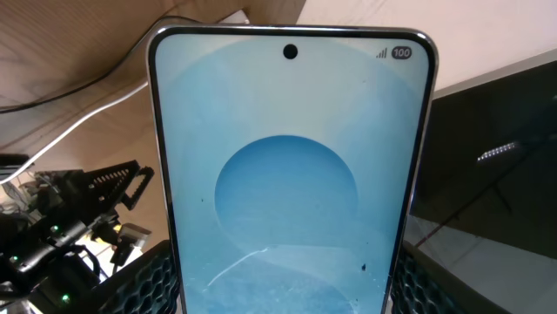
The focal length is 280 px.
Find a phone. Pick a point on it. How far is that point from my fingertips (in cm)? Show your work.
Where the fingertips would meet: at (278, 257), depth: about 9.5 cm
Phone: at (291, 104), depth: about 7.2 cm
Ahead = object depth - fingertip depth = 7.2 - 9.5 = -2.3 cm
Right of the fingertips: about 0.4 cm
Down from the fingertips: about -4.7 cm
Distance = sqrt(ahead^2 + right^2 + down^2) = sqrt((-2.3)^2 + 0.4^2 + (-4.7)^2) = 5.2 cm
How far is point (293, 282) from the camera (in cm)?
9.2
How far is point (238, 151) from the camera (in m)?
0.08
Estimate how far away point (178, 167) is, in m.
0.08
